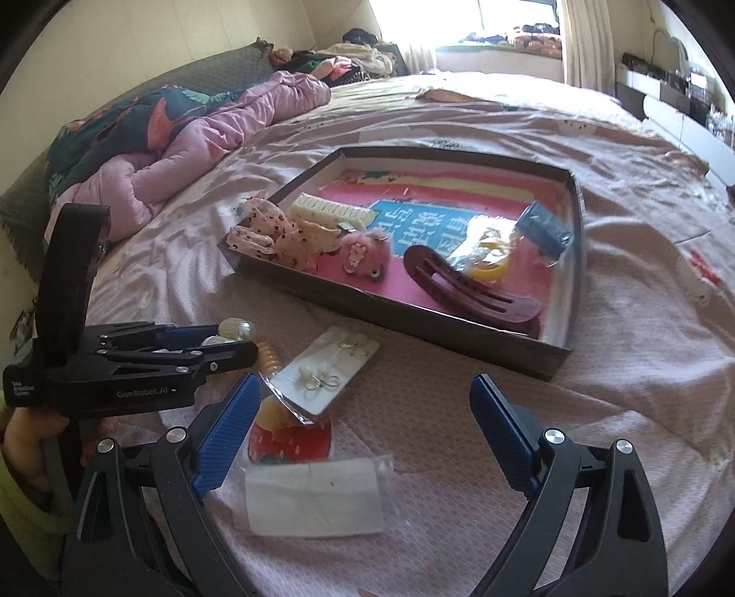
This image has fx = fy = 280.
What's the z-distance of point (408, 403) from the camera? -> The depth is 148 millimetres.
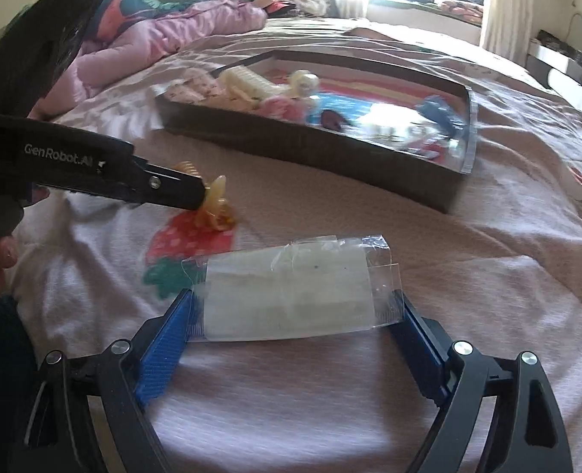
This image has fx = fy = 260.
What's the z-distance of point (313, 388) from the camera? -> The depth is 90 millimetres.
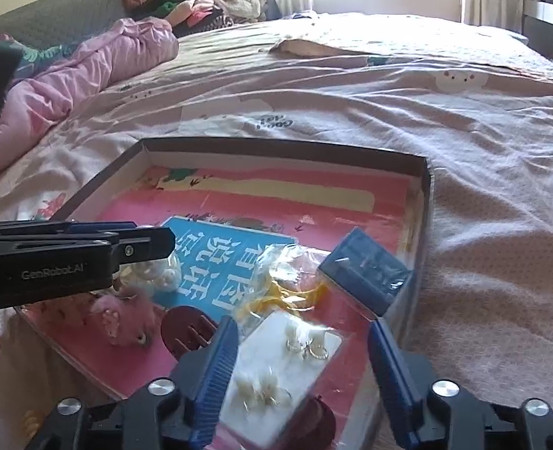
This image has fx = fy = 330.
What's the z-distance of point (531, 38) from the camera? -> The depth is 1548 millimetres.
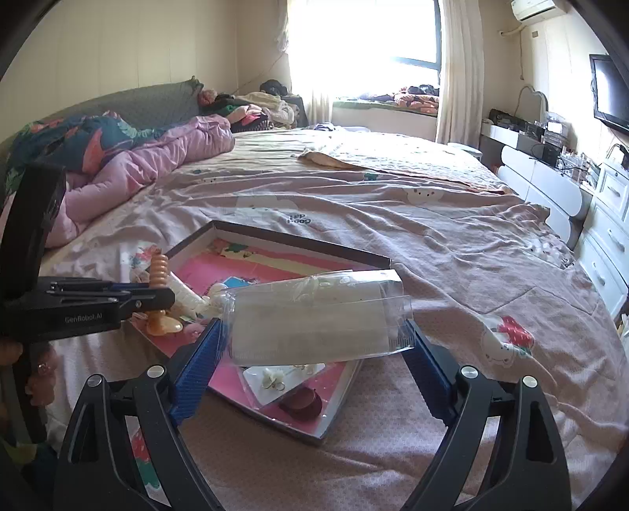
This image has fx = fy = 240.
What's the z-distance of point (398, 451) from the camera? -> The depth is 136 millimetres.
